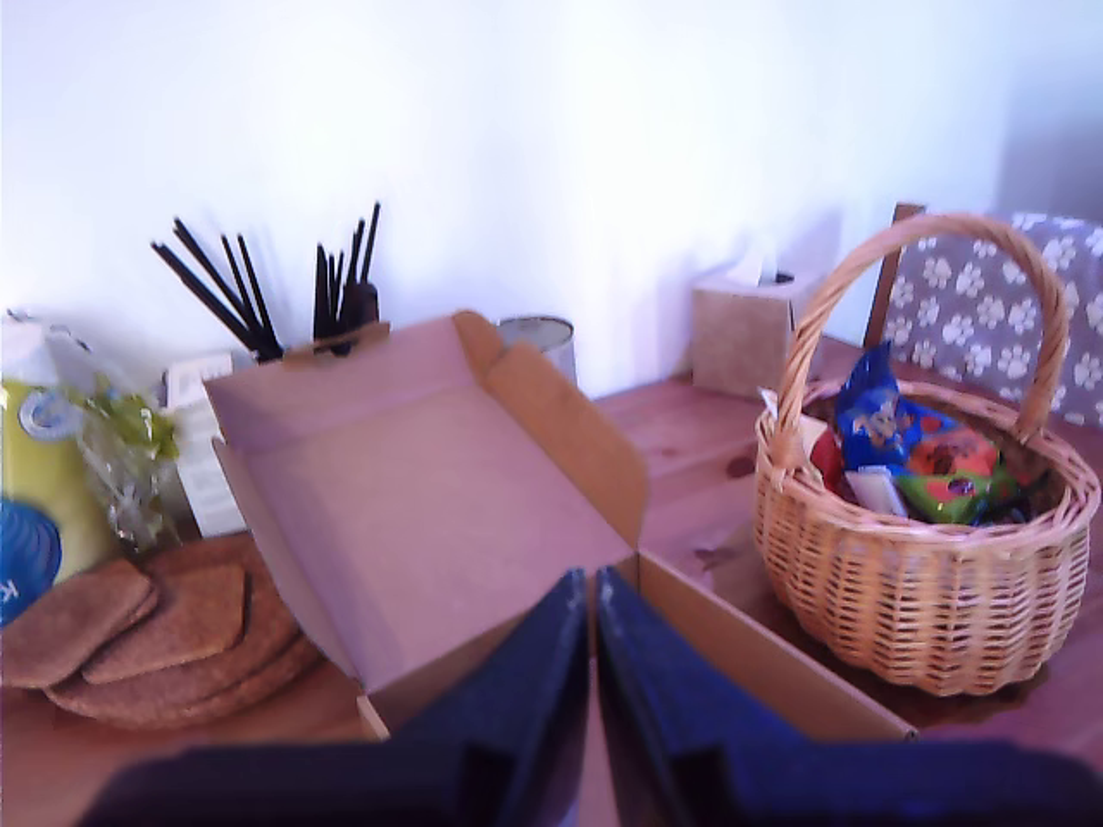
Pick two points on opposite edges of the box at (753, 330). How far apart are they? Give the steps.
Physical size ≈ 12.0 cm
Opposite edges: (750, 395), (756, 285)
Size in the image = √((756 - 750)² + (395 - 285)²) = 110 px
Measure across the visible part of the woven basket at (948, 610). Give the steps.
Physical size ≈ 26.9 cm
Opposite edges: (927, 216), (927, 691)
Size in the image = 691 - 216 = 475 px
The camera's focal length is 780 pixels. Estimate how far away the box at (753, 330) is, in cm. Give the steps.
Distance from the camera = focal length × physical size / size in the image = 780 × 12.0 / 110 = 85.1 cm
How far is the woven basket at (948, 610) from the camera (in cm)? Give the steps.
Distance from the camera = focal length × physical size / size in the image = 780 × 26.9 / 475 = 44.2 cm
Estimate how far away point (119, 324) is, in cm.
63.5
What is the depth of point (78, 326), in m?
0.622
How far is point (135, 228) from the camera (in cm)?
61.2
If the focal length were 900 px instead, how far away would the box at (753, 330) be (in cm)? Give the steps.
Distance from the camera = focal length × physical size / size in the image = 900 × 12.0 / 110 = 98.2 cm
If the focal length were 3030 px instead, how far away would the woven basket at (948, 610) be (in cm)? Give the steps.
Distance from the camera = focal length × physical size / size in the image = 3030 × 26.9 / 475 = 171.6 cm
